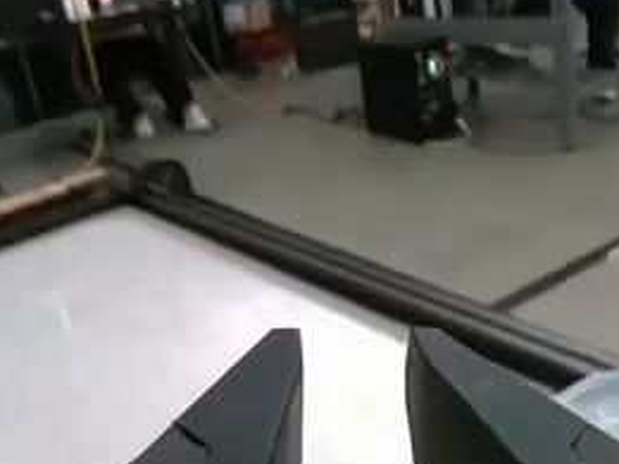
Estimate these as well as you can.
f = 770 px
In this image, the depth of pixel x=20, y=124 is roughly 4.2 metres.
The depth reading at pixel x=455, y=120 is 3.7 metres.
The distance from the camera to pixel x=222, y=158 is 4.1 metres.
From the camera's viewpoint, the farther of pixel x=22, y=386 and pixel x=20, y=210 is pixel x=20, y=210.
